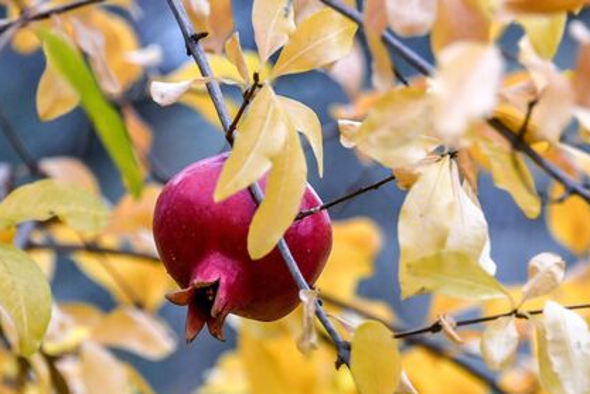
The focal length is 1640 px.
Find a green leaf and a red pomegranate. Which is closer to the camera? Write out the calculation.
Green leaf: at (95, 108), depth ≈ 60.3 cm
Red pomegranate: at (225, 251), depth ≈ 69.4 cm
Depths: 60.3 < 69.4
Closer: green leaf
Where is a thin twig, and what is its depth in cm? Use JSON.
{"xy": [498, 316], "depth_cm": 72.2}
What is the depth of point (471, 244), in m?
0.680
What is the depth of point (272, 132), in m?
0.638
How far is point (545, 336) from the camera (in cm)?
68.6
